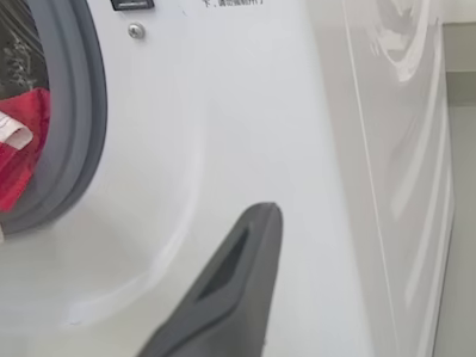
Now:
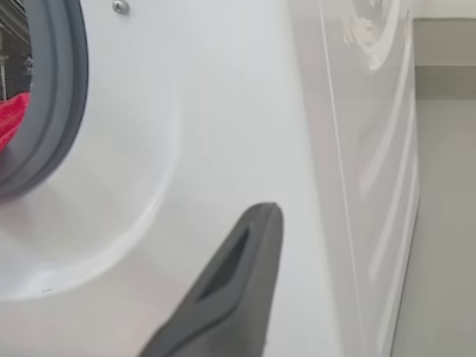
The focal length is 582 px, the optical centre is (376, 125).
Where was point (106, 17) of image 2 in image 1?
[122, 42]
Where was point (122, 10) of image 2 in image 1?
[138, 34]
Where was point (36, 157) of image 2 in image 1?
[60, 185]
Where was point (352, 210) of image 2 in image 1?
[386, 233]
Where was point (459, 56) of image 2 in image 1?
out of view
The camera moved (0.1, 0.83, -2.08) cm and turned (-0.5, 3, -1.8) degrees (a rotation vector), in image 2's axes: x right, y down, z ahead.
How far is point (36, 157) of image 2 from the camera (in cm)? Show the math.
Match in image 1: (60, 185)
Lens distortion: small
Without the rotation = (60, 185) rotated by (0.5, -3, 1.8) degrees = (18, 171)
Parallax in x = 18 − 36 = -18 px
Pixels from centre = 18 − 376 = -358 px
Depth = (focal length × move right − pixels from centre × move ahead) / parallax = (582 × 0.1 − (-358) × (-2.08)) / (-18) = (58.2 − 744.64) / (-18) = -686.44 / (-18) = 38.1 cm
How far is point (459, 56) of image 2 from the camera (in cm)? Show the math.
Match in image 1: out of view, so can't triangulate
Estimated depth ≈ 105.9 cm
